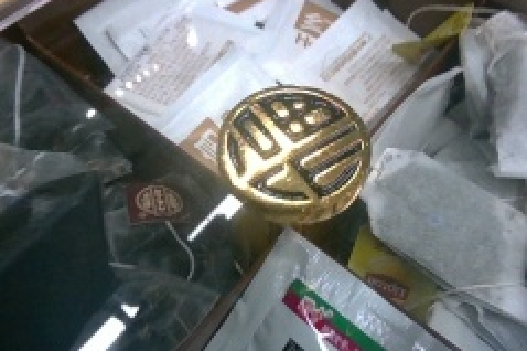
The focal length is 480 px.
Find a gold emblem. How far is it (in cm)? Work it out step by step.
Pixel: (294, 140)
Edges: (219, 154), (369, 154)
Size in the image = 369 − 219 = 150 px
Real size ≈ 3.1 cm
Depth = focal length × real size / size in the image = 480 × 3.1 / 150 = 9.9 cm
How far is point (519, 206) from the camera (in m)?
0.154
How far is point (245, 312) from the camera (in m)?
0.125
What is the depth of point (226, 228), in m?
0.139
